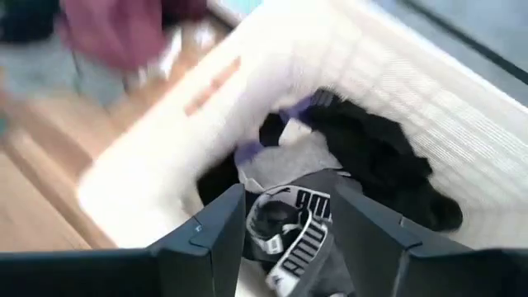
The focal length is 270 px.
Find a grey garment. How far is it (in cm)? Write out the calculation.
Position in the image: (281, 163)
Opposite edges: (239, 177), (328, 149)
Size in the image = sqrt((328 - 239)**2 + (177 - 149)**2) = 93 px
Actual size ~ 12.4 cm
Depth = focal length * actual size / size in the image = 270 * 12.4 / 93 = 36.0 cm
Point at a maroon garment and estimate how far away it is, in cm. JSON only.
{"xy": [109, 28], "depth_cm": 38.0}
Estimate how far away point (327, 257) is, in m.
0.280
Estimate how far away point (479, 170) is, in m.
0.300
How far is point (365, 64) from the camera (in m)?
0.303
